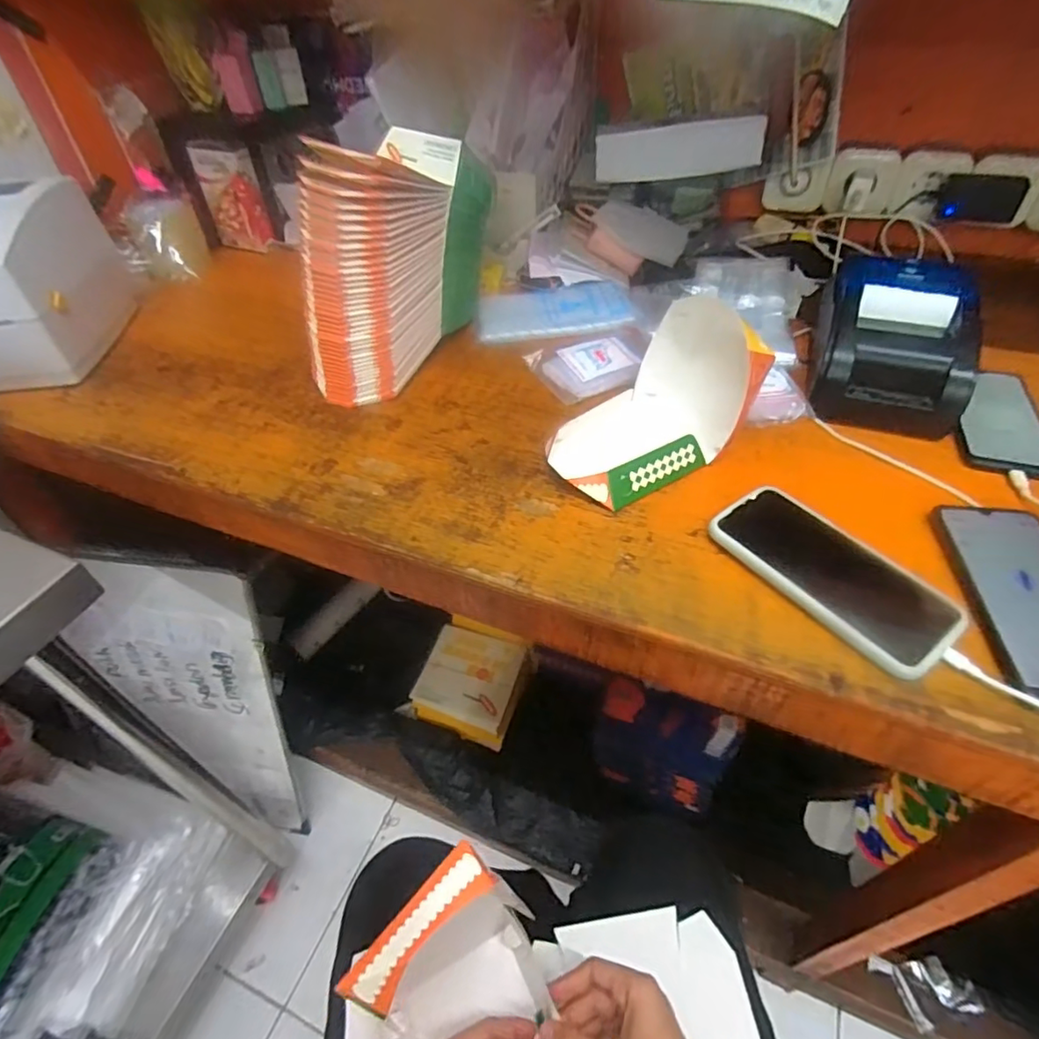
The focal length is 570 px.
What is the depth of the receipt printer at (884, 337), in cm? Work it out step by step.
Edges: (897, 258), (897, 434)
True span ≈ 17.4 cm
Apparent span = 434 − 258 = 176 px
Depth = focal length × true span / apparent span = 570 × 17.4 / 176 = 56.4 cm
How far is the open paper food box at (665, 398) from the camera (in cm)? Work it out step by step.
Edges: (745, 322), (587, 496)
True span ≈ 20.9 cm
Apparent span = √((745 − 587)² + (496 − 322)²) = 235 px
Depth = focal length × true span / apparent span = 570 × 20.9 / 235 = 50.7 cm
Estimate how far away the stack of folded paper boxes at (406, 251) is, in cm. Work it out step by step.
Edges: (392, 127), (390, 398)
True span ≈ 29.5 cm
Apparent span = √((392 − 390)² + (398 − 127)²) = 271 px
Depth = focal length × true span / apparent span = 570 × 29.5 / 271 = 62.0 cm
